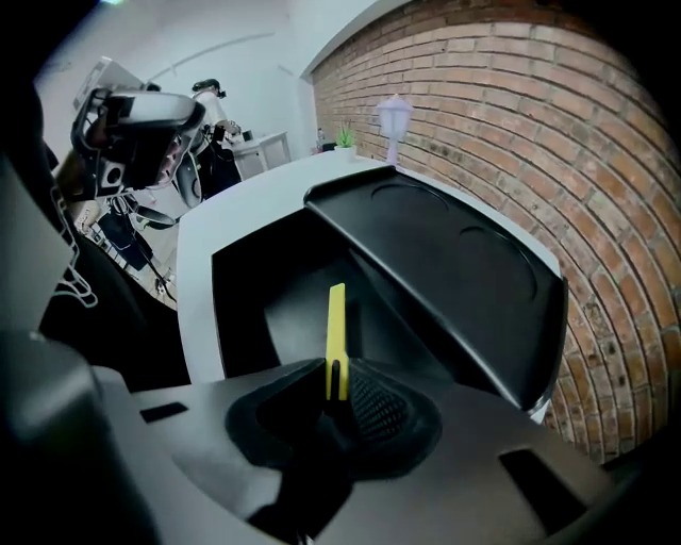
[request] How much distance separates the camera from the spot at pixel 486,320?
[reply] The depth is 0.075 metres.
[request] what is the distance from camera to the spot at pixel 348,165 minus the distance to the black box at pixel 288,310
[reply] About 0.254 metres further away.
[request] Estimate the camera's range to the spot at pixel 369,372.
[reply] Depth: 0.080 metres.
